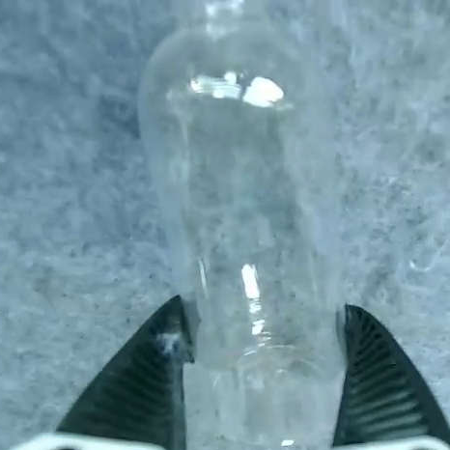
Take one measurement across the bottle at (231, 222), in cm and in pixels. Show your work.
Physical span ≈ 4.9 cm
Edges: (167, 230), (336, 211)
Apparent span = √((336 - 167)² + (230 - 211)²) = 170 px
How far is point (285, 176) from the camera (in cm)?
11.9
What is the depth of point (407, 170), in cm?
12.1
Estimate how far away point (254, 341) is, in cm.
13.2
